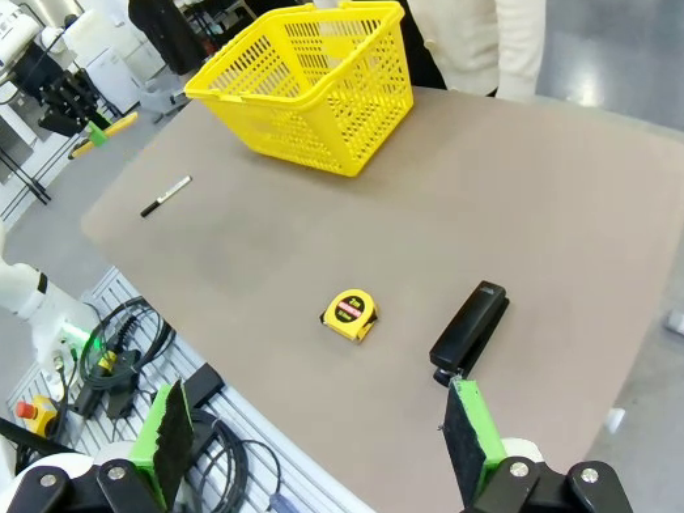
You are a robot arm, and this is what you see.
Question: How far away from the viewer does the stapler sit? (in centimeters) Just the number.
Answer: 46.4

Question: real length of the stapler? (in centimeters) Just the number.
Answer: 12.1

